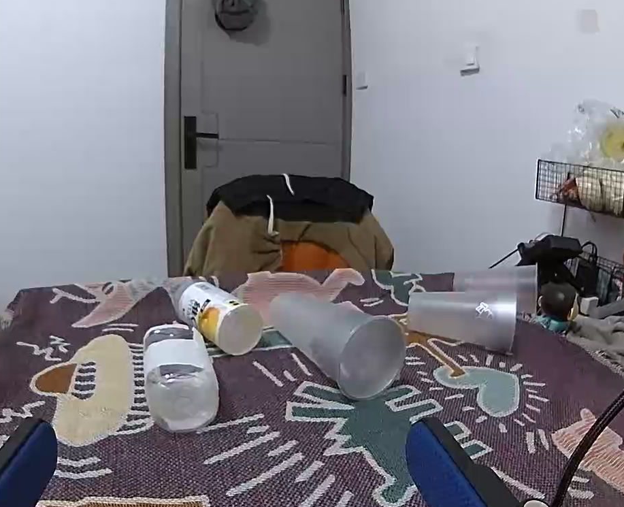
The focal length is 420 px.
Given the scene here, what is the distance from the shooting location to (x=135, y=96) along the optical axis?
1595mm

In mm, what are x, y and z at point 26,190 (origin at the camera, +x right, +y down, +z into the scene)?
(-1194, -305, 1473)

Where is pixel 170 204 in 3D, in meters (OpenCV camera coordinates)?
(-0.609, -0.222, 1.748)

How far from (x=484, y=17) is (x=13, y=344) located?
57.69 inches

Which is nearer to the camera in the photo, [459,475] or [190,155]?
[459,475]

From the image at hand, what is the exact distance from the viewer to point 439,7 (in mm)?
1298

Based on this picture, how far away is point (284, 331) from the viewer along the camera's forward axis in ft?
1.655

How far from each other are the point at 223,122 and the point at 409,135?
0.795 metres

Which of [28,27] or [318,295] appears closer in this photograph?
[318,295]

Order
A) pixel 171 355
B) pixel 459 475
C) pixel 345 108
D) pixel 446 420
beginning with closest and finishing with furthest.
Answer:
pixel 459 475 < pixel 171 355 < pixel 446 420 < pixel 345 108

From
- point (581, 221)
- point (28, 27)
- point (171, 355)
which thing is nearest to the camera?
point (171, 355)

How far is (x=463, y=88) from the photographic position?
1.277m

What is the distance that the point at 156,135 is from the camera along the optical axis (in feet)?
5.470

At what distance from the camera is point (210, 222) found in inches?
46.59

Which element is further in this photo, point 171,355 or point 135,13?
point 135,13

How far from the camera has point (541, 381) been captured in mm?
446

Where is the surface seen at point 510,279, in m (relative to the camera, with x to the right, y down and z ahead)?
(0.338, 0.035, 0.651)

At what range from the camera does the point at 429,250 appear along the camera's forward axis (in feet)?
5.028

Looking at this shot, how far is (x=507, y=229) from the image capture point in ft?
3.831

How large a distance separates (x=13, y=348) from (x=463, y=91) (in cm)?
140.7

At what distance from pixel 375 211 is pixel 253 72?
828 mm

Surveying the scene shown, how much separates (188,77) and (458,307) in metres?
1.570

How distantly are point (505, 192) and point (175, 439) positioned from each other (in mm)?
1164
